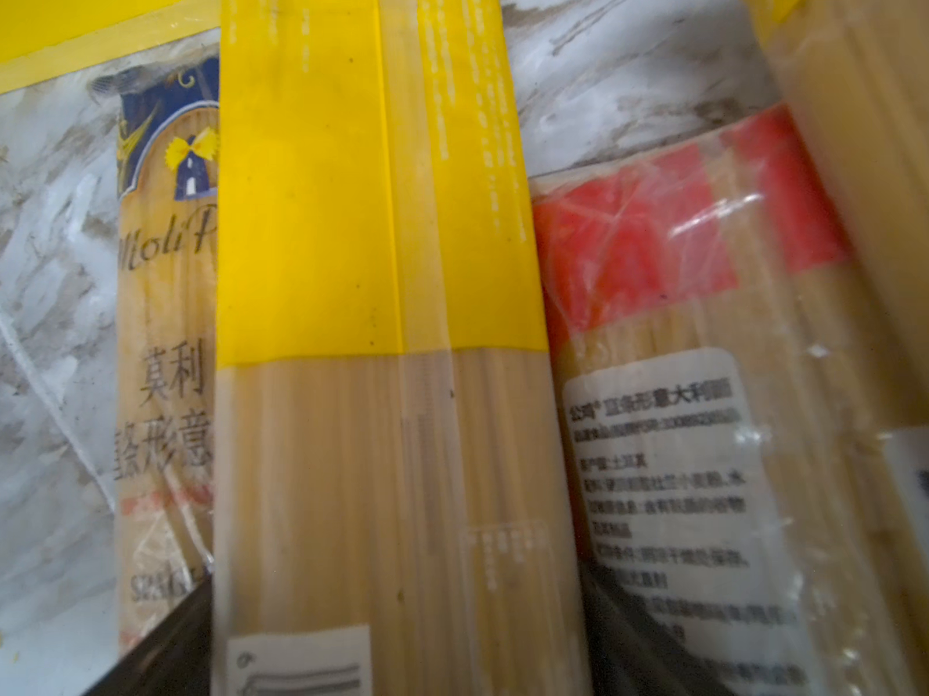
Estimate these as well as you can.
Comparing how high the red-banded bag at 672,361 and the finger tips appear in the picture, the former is higher.
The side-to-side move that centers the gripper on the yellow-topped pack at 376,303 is 5 millimetres to the left.
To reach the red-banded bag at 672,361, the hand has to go right.
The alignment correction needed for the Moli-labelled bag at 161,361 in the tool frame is 65 millimetres to the left and 41 millimetres up.
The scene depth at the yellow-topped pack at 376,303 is 80 millimetres.
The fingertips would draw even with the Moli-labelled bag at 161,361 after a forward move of 35 millimetres.
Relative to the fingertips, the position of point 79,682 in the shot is lower.
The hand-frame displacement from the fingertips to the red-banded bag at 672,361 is 56 millimetres to the right, 52 millimetres up and 11 millimetres forward.
